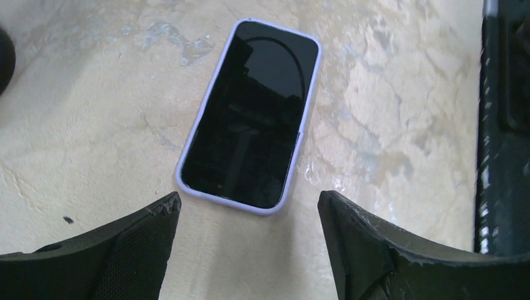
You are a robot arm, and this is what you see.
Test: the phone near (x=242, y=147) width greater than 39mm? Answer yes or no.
yes
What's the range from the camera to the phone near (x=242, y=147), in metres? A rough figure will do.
The camera is 0.19m from the phone near (x=242, y=147).
